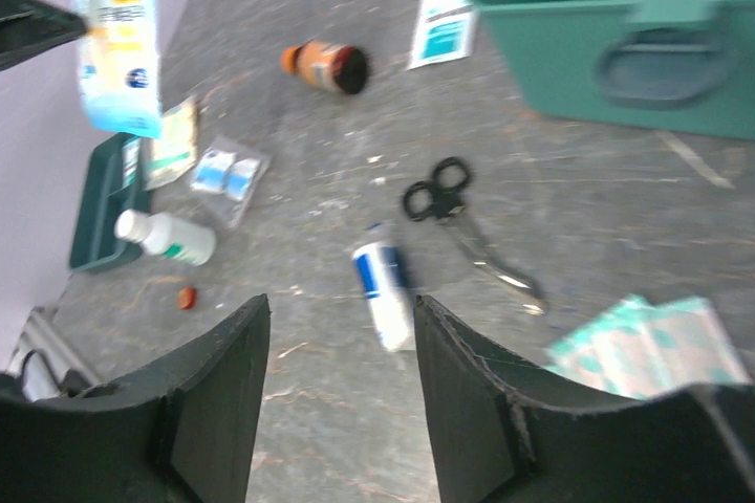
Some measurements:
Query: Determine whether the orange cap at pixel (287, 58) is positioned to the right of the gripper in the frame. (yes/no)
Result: No.
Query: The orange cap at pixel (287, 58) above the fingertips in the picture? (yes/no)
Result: Yes.
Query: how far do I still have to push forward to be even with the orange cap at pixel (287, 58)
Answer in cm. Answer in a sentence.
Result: The approach depth from the fingertips to the orange cap at pixel (287, 58) is about 38.3 centimetres.
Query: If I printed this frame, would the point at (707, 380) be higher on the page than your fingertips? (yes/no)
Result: No.
